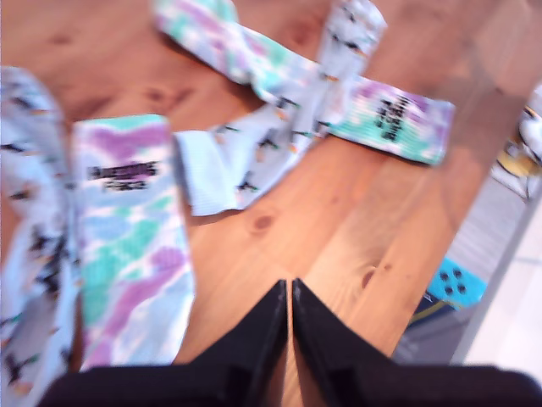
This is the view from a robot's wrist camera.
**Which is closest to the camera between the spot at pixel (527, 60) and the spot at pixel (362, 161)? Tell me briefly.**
The spot at pixel (362, 161) is closest.

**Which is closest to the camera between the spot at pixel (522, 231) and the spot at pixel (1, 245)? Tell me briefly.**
The spot at pixel (1, 245) is closest.

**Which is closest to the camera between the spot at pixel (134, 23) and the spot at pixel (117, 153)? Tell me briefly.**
The spot at pixel (117, 153) is closest.

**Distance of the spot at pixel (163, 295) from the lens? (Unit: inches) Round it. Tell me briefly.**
11 in.

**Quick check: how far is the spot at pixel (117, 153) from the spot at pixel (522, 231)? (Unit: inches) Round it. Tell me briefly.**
Estimated: 14 in.

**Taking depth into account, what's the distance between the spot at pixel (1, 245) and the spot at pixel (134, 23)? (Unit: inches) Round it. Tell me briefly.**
My estimate is 10 in.

